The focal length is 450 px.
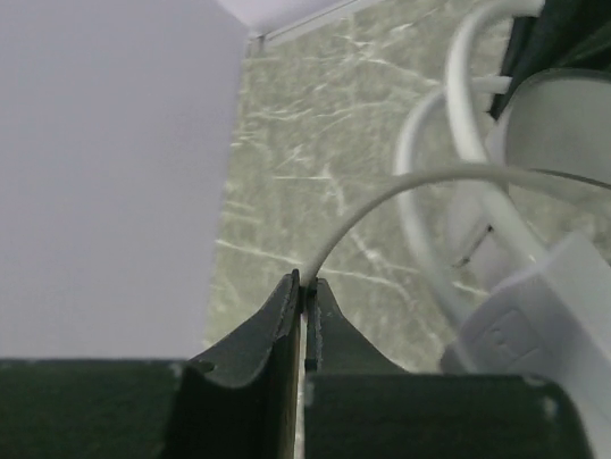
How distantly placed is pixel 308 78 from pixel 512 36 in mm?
517

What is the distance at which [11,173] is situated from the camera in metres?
0.48

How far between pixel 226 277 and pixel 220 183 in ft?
0.51

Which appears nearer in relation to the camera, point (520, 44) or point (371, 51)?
point (520, 44)

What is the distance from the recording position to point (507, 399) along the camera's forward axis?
0.03m

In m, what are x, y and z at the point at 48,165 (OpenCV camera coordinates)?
(-0.288, -0.072, 0.509)

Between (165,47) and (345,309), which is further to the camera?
(165,47)

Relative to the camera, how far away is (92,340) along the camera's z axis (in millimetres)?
527

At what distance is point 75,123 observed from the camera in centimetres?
53.9

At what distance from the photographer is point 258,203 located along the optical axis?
0.66m

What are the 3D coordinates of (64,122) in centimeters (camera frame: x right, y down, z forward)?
(-28.0, -12.5, 52.8)

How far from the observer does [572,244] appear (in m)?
0.08

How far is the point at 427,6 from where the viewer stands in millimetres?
573

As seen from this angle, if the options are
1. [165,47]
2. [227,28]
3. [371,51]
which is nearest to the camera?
[371,51]

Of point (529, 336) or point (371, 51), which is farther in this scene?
point (371, 51)

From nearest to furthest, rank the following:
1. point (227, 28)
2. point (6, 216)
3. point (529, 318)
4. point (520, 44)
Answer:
point (529, 318)
point (520, 44)
point (6, 216)
point (227, 28)

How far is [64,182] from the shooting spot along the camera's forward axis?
52.0cm

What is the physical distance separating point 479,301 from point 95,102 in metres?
0.51

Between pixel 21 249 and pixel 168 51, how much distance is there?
0.35 meters

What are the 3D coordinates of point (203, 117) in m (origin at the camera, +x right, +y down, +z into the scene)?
(-0.157, -0.174, 0.702)

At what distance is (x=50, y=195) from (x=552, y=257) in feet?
1.77

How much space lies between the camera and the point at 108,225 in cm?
55.9

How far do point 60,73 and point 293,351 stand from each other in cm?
56.5
